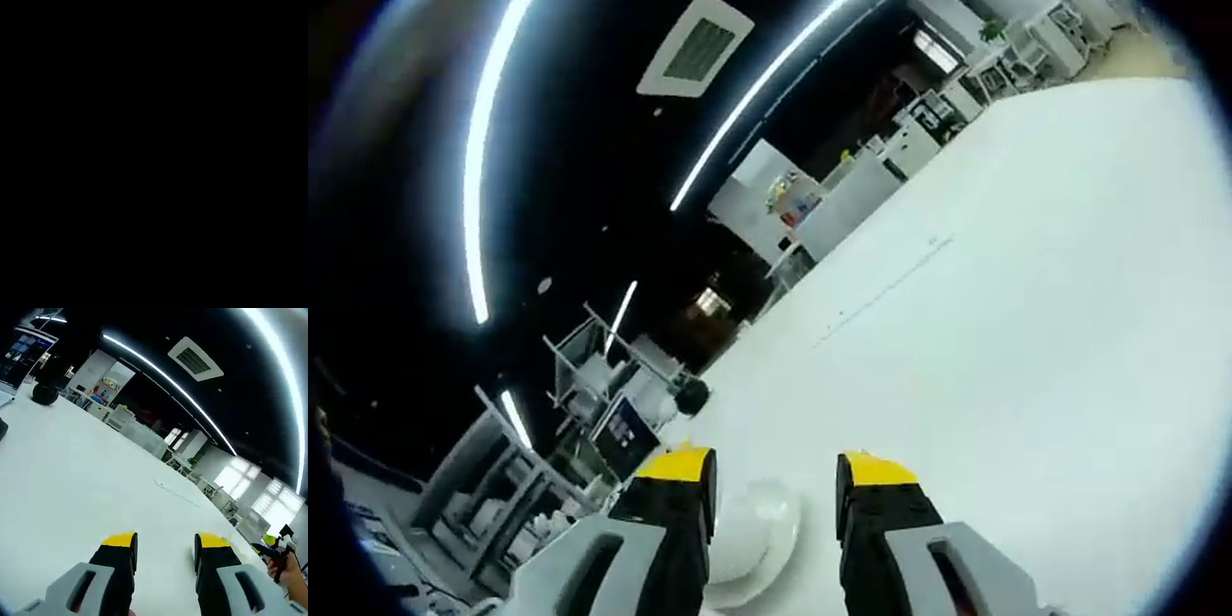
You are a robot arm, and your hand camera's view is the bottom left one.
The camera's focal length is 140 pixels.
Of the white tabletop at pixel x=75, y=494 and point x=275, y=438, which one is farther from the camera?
Point x=275, y=438
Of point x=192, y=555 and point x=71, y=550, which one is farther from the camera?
Point x=192, y=555
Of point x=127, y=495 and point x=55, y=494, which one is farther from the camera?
Point x=127, y=495
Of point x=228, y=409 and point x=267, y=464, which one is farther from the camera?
Point x=267, y=464
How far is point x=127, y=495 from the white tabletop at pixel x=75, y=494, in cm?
About 13.6 centimetres
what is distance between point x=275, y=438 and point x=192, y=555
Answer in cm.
About 327.2 centimetres
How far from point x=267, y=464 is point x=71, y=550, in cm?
About 505.9 centimetres
